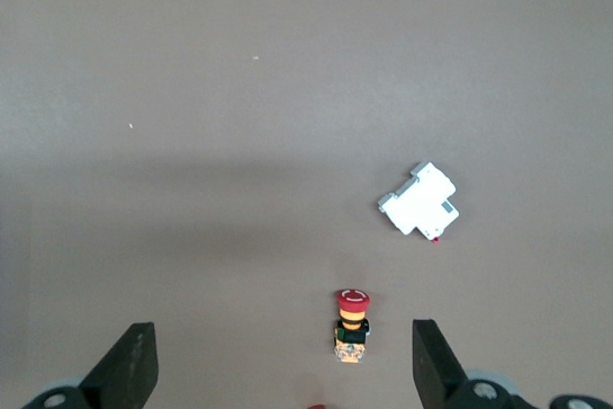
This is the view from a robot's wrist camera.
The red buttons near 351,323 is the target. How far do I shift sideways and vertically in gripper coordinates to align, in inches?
The gripper should go 2.3 in right and 6.1 in down.

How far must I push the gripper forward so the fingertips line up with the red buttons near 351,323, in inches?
12.5 in ahead.

